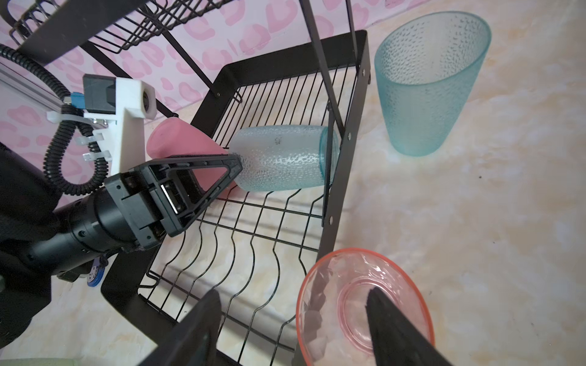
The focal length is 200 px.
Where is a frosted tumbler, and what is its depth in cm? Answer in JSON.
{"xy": [430, 56], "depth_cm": 20.4}
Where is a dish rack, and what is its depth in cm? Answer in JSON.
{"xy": [249, 249], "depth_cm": 28.0}
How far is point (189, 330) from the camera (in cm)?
6.9
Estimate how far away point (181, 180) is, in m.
0.19
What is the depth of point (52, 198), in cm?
17.1
